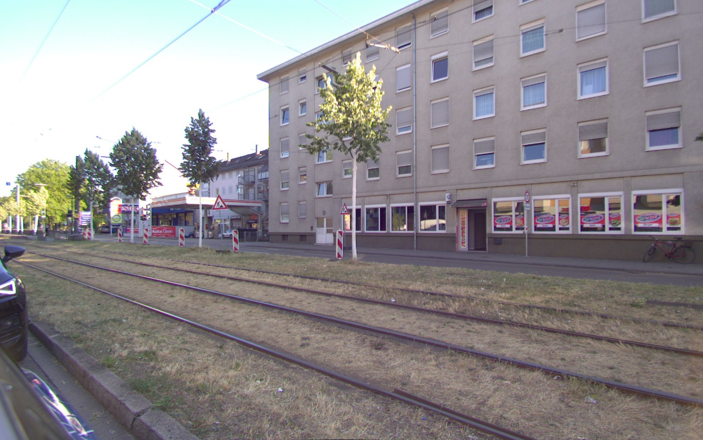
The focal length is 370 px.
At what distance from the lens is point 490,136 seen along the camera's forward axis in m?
19.9

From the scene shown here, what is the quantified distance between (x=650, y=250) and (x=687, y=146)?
14.1ft

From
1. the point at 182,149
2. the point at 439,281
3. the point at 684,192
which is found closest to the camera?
the point at 439,281

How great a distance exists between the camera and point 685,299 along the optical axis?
6633 mm

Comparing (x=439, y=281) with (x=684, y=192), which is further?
(x=684, y=192)

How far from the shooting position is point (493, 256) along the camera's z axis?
18.6 m

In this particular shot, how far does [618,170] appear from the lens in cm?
1619

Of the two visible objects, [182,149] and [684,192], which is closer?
[684,192]

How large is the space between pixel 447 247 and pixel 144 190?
2137 centimetres

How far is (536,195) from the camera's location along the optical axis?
18.4 meters

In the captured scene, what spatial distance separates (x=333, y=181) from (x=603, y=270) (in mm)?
17938

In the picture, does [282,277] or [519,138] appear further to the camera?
[519,138]

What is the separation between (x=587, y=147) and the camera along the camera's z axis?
19.2 metres

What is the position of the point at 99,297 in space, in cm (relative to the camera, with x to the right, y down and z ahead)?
(-494, 153, 731)

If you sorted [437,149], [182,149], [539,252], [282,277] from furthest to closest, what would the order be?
1. [437,149]
2. [182,149]
3. [539,252]
4. [282,277]

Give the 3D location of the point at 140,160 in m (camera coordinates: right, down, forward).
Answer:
(-14.46, -4.02, 25.73)

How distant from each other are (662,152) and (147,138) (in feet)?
99.7

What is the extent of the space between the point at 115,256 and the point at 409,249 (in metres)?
16.5

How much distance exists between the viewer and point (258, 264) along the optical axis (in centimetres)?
1400

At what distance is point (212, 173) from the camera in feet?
67.1

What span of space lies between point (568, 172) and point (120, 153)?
91.3 ft

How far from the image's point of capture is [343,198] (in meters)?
26.6

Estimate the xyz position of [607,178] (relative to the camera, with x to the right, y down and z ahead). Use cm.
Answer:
(1181, -176, 1647)
